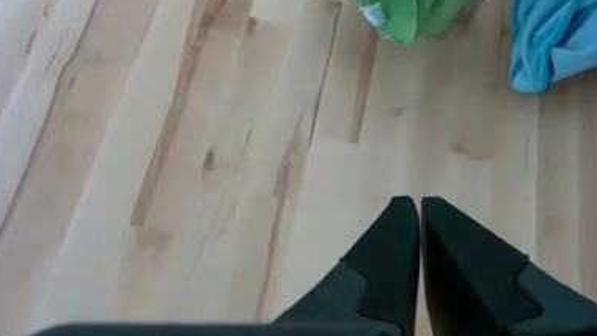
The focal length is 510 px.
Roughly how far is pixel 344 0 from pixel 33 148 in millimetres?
318

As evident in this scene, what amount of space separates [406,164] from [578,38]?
7.88 inches

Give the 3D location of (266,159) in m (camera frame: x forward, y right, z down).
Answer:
(0.467, -0.027, -0.008)

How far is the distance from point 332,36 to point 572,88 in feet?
0.859

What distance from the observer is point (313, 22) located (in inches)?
20.23

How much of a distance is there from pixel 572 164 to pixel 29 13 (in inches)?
21.33

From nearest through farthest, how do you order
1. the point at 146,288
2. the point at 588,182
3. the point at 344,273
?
the point at 344,273 < the point at 146,288 < the point at 588,182

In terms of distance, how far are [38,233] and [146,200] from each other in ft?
0.274

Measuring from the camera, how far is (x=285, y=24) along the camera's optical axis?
51.2 cm

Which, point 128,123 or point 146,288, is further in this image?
point 128,123

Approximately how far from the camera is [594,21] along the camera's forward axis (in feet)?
1.380

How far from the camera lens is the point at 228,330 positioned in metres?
0.037

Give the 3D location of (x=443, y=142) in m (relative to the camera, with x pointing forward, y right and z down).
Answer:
(0.478, 0.141, -0.025)

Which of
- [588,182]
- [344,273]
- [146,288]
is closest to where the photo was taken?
[344,273]

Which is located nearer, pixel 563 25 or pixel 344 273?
pixel 344 273

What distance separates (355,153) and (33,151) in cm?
27.4

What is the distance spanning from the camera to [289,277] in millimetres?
436

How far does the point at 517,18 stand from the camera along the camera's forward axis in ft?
1.531

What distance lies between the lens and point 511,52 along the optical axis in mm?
512

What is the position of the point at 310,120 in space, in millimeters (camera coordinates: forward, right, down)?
(480, 12, -45)

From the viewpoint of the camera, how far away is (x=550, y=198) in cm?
46.3

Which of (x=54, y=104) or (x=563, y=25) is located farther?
(x=54, y=104)

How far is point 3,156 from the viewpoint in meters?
0.460
